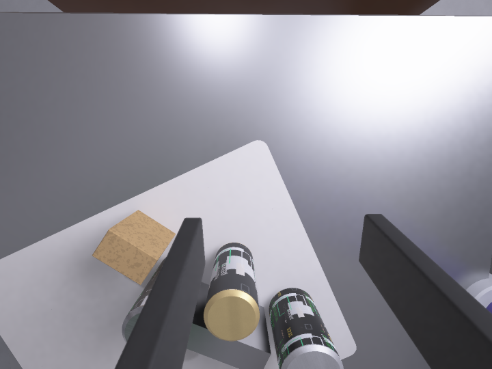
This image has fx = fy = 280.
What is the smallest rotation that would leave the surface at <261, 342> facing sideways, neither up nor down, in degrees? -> 0°
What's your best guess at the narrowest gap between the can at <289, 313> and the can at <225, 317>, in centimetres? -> 5 centimeters
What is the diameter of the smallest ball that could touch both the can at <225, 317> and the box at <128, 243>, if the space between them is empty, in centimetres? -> 6 centimeters
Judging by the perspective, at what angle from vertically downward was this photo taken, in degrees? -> 8°
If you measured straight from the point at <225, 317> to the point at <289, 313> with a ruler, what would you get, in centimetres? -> 11 centimeters
